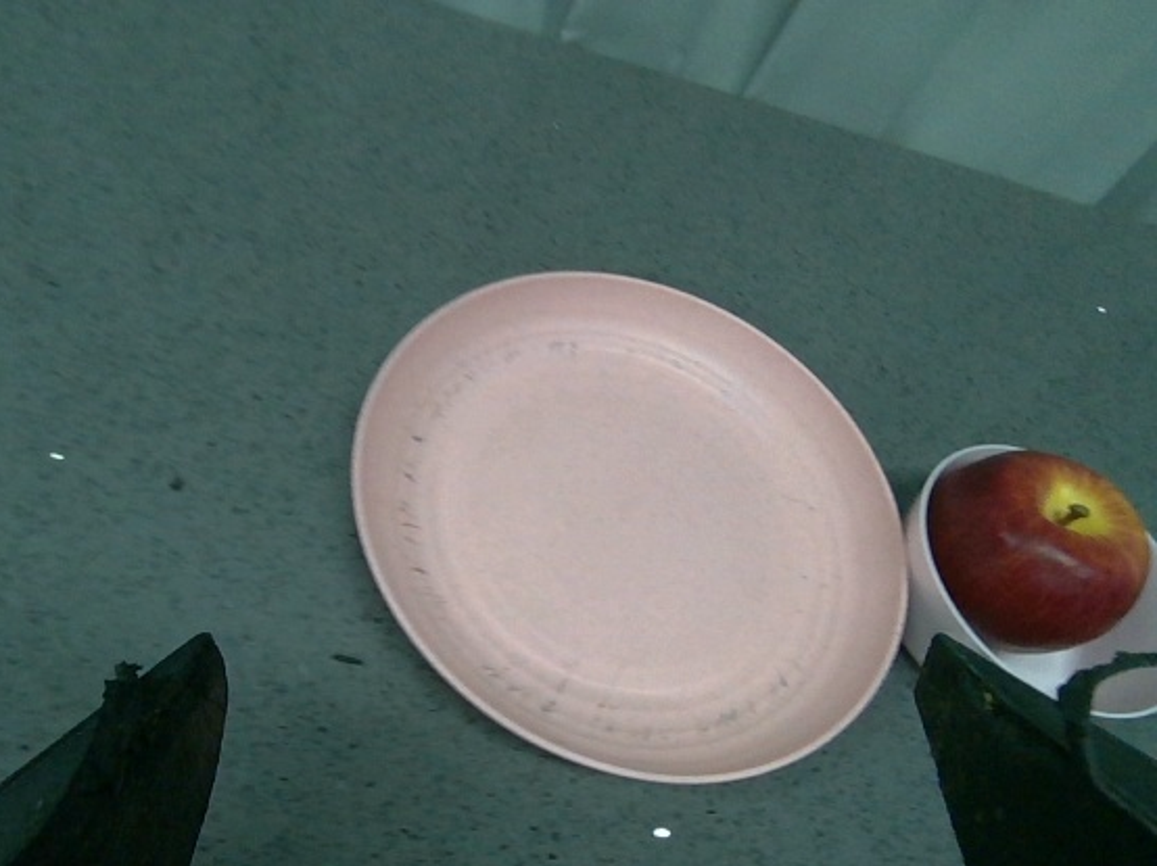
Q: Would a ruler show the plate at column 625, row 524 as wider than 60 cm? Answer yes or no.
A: No.
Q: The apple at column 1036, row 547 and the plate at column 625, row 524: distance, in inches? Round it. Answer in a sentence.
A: The vector from the apple at column 1036, row 547 to the plate at column 625, row 524 has a length of 6 in.
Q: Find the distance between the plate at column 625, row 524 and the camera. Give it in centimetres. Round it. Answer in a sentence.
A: The distance from the camera to the plate at column 625, row 524 is 34 cm.
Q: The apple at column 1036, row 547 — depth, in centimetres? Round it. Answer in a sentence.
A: The apple at column 1036, row 547 sits 31 cm from the camera.
